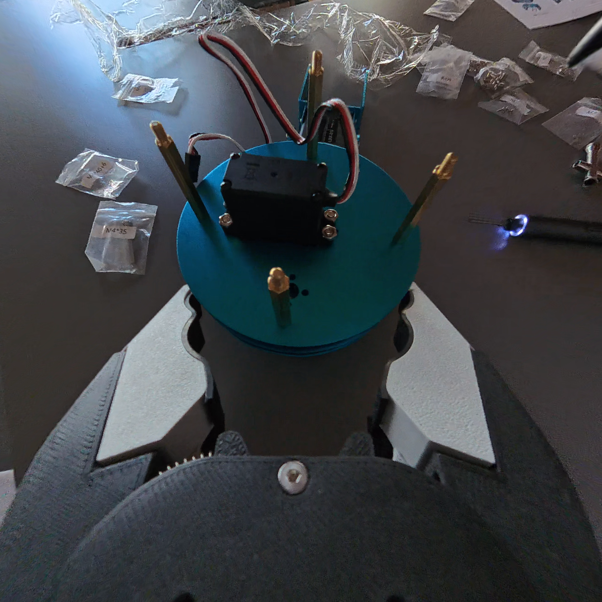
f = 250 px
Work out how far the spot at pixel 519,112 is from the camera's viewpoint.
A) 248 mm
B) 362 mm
A
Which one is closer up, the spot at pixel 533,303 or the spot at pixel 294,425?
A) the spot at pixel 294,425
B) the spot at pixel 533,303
A
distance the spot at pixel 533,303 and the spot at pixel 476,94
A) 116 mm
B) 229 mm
B
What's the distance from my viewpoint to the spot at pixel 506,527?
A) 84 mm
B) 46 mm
B
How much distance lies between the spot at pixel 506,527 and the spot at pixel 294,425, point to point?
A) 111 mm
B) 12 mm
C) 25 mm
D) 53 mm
A
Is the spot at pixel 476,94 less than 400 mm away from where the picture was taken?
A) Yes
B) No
A
